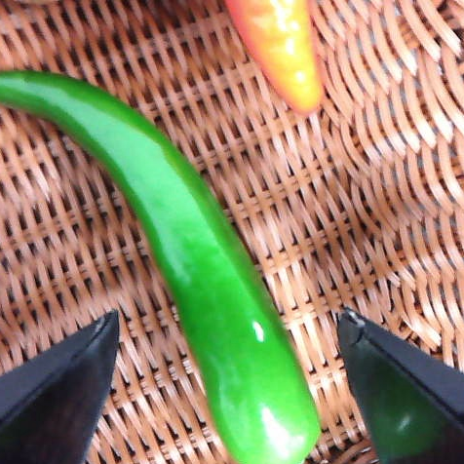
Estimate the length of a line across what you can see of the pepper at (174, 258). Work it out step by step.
Physical size ~ 14.0 cm
Endpoints: (38, 72), (311, 446)
Apparent size = sqrt((311 - 38)**2 + (446 - 72)**2) = 463 px
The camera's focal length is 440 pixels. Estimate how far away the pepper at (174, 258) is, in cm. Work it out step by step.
Depth = focal length * physical size / apparent size = 440 * 14.0 / 463 = 13.3 cm
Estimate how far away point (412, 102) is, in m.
0.131
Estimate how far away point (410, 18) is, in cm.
12.3
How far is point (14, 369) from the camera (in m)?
0.095
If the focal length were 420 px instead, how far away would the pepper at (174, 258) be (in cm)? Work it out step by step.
Depth = focal length * physical size / apparent size = 420 * 14.0 / 463 = 12.7 cm
